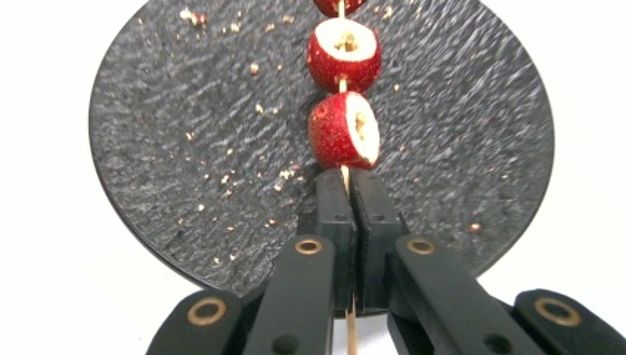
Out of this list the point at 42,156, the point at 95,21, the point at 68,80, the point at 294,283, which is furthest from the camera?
the point at 95,21

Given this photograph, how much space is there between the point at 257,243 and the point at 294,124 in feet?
0.20

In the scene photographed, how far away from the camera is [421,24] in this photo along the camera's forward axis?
18.0 cm

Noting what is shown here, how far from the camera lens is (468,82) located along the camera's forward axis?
161mm

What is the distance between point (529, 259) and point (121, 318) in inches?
6.61

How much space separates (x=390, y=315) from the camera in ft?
0.24

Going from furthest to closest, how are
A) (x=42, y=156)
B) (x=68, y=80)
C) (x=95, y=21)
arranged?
(x=95, y=21)
(x=68, y=80)
(x=42, y=156)

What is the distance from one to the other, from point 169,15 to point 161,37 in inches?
0.61

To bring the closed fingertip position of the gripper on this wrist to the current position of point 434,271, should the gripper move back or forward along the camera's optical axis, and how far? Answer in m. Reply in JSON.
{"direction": "back", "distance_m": 0.052}

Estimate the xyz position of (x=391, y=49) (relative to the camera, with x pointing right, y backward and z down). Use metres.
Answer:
(0.043, -0.175, -0.070)

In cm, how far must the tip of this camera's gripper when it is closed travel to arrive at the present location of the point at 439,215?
4.4

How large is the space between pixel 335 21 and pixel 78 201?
0.13 m

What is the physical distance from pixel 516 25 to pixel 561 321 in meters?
0.22

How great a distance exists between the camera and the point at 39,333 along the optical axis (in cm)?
11.7

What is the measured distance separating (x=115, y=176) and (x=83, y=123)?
0.194ft

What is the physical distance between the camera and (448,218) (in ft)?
0.41

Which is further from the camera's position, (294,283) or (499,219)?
(499,219)

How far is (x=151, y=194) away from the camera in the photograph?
0.400 feet

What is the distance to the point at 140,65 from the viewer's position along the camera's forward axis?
0.15 m

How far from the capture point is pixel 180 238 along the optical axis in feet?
0.37

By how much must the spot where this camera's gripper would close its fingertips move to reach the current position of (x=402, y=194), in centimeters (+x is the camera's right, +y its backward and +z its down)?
(2.8, -2.2, 0.0)

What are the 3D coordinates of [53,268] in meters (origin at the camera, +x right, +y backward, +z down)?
(-0.104, -0.127, 0.036)

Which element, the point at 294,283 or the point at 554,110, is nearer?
the point at 294,283

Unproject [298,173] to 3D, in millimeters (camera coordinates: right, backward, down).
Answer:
(-6, -140, -2)

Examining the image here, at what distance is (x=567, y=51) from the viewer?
0.20m

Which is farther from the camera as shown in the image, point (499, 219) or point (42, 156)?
point (42, 156)

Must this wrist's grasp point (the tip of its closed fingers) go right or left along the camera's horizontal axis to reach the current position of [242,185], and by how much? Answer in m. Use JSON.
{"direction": "left", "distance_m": 0.039}
